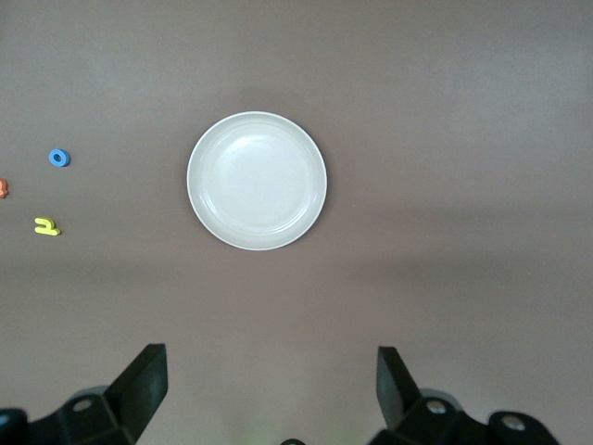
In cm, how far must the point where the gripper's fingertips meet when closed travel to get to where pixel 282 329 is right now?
44.7

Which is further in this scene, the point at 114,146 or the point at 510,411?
the point at 510,411

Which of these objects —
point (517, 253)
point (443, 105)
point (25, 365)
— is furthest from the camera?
point (25, 365)

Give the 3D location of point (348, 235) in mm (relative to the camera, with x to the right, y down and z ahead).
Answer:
(77, 19, 555)

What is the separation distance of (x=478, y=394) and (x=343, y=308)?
0.295m

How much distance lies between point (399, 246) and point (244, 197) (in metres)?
0.251

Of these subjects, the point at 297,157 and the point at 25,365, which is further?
the point at 25,365

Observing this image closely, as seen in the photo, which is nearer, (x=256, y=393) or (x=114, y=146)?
(x=114, y=146)

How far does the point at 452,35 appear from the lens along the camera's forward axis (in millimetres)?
487

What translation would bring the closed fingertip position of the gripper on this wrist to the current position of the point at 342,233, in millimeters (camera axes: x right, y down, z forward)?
(78, -46, 390)

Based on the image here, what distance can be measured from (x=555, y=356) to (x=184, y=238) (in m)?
0.650

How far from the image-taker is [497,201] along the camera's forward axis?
542 millimetres

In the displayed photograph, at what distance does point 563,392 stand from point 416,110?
1.825 feet

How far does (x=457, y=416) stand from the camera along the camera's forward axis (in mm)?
100

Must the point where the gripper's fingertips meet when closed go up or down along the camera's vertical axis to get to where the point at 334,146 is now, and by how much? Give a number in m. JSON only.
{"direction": "up", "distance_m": 0.173}

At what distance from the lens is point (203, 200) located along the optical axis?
52.9 centimetres

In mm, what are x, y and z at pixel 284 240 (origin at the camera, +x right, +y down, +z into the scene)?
(-21, 25, 539)

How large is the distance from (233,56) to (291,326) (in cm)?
42.2

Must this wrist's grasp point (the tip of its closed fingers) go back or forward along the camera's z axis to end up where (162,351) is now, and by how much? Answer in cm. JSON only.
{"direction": "back", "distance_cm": 2.1}

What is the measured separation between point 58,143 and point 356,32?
0.455 metres

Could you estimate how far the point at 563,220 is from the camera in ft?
1.800

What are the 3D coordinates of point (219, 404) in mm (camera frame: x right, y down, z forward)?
(-142, 321, 633)

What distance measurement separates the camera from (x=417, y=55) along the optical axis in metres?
0.493

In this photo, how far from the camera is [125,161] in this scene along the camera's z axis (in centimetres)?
52.7

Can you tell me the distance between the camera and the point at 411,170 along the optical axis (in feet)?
1.741

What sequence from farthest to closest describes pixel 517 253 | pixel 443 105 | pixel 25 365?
pixel 25 365, pixel 517 253, pixel 443 105

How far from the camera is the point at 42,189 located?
0.537m
